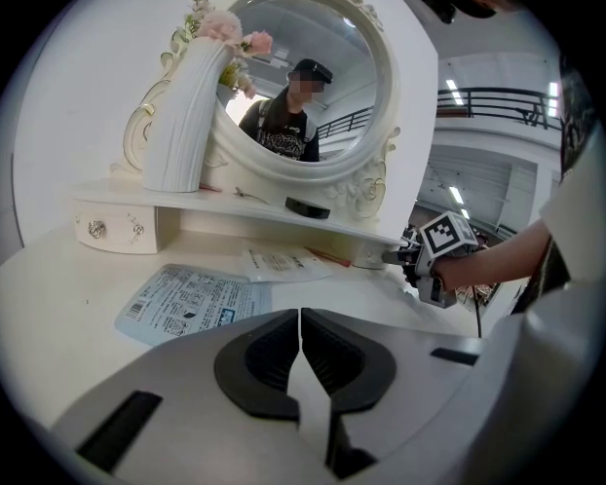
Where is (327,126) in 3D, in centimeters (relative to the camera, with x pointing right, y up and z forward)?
(71.3, 326.9, 345.8)

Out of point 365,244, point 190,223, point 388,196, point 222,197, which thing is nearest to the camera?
point 222,197

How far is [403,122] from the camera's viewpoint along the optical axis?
33.9 centimetres

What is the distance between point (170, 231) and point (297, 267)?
24.8 centimetres

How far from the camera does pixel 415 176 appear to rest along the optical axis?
1.634 feet

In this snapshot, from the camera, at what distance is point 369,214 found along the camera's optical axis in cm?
43.0

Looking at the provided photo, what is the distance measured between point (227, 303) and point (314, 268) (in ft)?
0.548

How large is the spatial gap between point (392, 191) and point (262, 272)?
19.25 inches

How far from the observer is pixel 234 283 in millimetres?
171

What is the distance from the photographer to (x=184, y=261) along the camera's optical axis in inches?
6.81

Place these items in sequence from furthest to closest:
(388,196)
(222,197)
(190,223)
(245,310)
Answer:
(388,196)
(190,223)
(222,197)
(245,310)

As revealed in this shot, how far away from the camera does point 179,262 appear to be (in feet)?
0.547

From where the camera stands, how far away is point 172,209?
8.06 inches

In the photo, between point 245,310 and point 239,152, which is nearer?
point 245,310

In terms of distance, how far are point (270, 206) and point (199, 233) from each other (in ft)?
0.528

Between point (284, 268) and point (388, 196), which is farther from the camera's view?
point (388, 196)

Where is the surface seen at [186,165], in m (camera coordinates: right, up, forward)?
(-0.156, 0.104, 0.151)

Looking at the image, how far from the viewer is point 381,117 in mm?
304

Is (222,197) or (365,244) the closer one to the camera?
(222,197)

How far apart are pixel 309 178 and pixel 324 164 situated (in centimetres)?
5.0

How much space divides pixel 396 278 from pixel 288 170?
370 millimetres

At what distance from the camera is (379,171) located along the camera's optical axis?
38.1cm

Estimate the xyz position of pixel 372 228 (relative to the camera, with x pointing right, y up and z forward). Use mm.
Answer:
(233, 47, 466)
